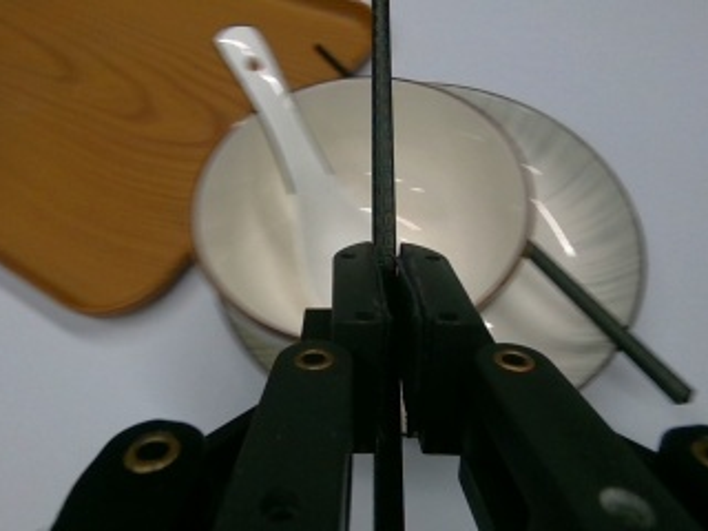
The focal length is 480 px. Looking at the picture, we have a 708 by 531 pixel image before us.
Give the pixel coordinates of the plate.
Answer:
[594, 237]

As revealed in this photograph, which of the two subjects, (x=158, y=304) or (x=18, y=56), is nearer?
(x=158, y=304)

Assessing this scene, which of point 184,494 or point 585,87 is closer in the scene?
point 184,494

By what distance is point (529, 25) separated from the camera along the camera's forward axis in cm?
32.3

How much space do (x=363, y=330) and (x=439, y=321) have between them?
0.039 ft

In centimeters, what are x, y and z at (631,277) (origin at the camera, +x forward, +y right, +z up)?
(19.3, 11.1, -0.5)

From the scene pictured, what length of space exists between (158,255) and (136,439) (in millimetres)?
191

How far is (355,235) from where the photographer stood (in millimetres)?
196

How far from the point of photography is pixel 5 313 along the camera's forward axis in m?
0.226

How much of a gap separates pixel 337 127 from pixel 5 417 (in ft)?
0.610

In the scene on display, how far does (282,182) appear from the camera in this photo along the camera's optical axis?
0.187 m

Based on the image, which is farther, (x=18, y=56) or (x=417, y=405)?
(x=18, y=56)

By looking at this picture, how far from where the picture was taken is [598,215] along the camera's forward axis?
21.3 cm

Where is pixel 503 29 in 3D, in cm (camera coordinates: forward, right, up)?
(32.1, 10.0, 15.7)

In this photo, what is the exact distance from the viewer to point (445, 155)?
0.617ft

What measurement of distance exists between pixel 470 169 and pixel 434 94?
0.107 feet

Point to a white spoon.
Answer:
[279, 122]

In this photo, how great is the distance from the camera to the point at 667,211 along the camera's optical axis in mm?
243

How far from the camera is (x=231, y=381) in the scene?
0.205 m
